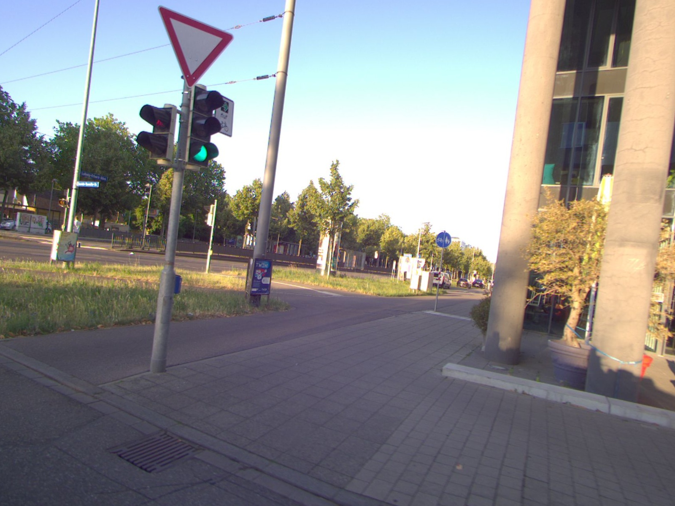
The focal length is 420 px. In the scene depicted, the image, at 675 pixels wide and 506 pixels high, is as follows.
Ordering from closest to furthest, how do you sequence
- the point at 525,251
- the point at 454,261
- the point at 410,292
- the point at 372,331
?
the point at 525,251, the point at 372,331, the point at 410,292, the point at 454,261

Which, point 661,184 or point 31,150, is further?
point 31,150

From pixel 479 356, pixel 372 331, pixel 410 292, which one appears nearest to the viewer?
pixel 479 356

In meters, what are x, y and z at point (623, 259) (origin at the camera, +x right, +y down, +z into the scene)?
(3.81, 0.09, 5.66)

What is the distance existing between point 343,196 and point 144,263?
1148 centimetres

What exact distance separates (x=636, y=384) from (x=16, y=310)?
9051 mm

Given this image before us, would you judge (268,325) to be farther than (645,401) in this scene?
Yes

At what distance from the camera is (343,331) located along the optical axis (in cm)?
880

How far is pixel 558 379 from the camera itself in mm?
6493

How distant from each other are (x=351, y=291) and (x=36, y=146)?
130ft

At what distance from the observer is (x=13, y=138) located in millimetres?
40792

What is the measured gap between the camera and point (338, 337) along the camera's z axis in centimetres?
804

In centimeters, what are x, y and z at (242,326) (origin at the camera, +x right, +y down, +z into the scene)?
(-187, 138, 808)

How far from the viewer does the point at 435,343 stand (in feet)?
28.9

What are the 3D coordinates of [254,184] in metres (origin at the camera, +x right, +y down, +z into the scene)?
(-7.95, -6.27, 39.88)

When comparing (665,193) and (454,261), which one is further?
(454,261)

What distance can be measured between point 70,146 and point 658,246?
6254 cm

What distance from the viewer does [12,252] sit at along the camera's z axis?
1641cm

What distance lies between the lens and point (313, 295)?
15736 mm

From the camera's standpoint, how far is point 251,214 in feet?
130

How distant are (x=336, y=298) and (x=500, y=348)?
8.73 meters

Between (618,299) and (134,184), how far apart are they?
2390 inches

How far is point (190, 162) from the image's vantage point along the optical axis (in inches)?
178
